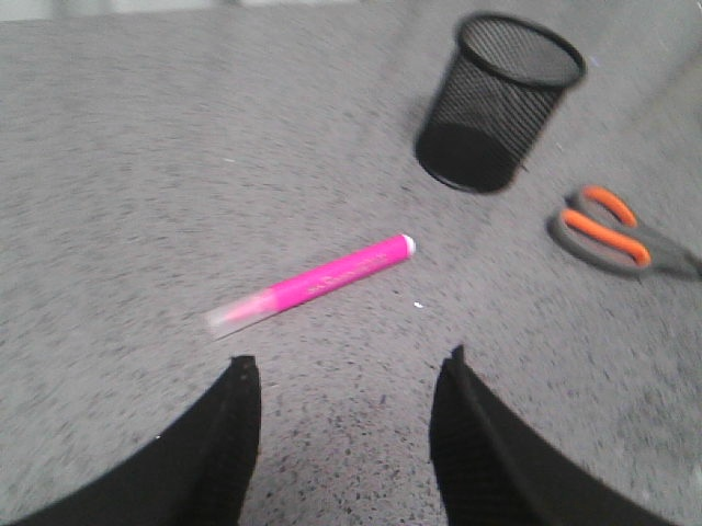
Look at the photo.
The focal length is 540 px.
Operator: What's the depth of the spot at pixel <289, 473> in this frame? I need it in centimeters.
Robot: 24.3
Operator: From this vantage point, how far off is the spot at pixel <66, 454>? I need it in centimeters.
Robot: 23.1
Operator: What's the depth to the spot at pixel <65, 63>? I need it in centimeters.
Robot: 39.9
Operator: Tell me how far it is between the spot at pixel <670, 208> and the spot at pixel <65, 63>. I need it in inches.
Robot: 18.3
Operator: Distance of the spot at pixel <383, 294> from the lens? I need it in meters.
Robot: 0.317
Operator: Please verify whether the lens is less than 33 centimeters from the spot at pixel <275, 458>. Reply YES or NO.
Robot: YES
